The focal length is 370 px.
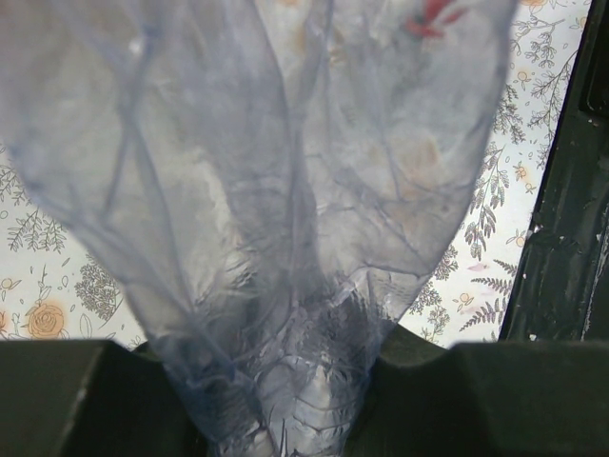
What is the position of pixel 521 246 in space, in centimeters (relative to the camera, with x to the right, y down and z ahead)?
(19.8, 1.2, 32.5)

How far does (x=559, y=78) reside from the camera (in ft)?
1.162

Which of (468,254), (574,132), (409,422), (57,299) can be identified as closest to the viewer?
(409,422)

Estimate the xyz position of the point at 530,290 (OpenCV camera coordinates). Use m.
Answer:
(0.205, 0.052, 0.324)

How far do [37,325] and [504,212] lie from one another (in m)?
0.398

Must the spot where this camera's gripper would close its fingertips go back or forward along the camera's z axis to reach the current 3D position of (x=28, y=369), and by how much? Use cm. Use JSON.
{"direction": "back", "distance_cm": 11.7}

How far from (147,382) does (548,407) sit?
0.033 m

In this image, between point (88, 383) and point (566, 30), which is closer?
point (88, 383)

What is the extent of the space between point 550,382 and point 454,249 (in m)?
0.311

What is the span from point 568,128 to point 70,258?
459mm

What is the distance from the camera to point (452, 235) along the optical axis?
322mm

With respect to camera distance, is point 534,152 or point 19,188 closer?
point 19,188

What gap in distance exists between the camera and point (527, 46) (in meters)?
0.357

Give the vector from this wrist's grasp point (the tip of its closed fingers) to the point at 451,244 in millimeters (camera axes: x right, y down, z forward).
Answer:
(134, -8, 171)

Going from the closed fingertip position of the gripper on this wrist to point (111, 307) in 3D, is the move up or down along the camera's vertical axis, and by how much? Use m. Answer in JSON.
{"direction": "down", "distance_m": 0.041}

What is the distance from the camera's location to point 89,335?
28.8 centimetres

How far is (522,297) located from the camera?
0.322 m

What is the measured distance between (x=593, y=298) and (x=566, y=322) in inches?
1.27

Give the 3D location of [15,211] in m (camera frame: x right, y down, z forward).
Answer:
(-0.227, -0.016, 0.297)

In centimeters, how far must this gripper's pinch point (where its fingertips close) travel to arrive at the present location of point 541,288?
28.0

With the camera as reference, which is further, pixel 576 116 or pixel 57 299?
pixel 576 116

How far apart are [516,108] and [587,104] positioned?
2.93 inches

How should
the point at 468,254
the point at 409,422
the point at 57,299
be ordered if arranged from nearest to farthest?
the point at 409,422
the point at 57,299
the point at 468,254

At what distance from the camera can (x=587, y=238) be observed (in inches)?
13.15

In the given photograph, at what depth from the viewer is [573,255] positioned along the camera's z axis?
0.331 m

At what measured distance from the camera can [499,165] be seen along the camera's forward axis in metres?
0.336

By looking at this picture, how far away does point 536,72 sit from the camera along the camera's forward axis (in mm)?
353
